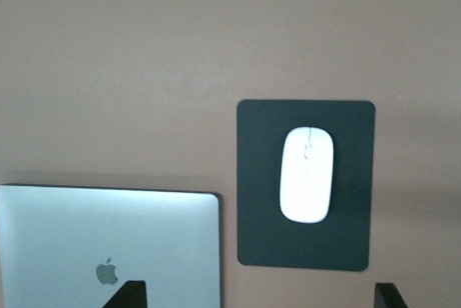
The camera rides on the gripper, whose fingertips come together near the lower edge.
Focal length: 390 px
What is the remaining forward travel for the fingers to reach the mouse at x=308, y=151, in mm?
about 289 mm
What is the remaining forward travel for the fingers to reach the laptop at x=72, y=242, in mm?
about 331 mm
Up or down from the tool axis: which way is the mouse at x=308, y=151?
up
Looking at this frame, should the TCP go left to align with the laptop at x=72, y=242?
yes
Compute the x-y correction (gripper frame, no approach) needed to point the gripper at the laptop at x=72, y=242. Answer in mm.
left by 267 mm, then down by 79 mm
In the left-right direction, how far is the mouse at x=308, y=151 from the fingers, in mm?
right by 38 mm
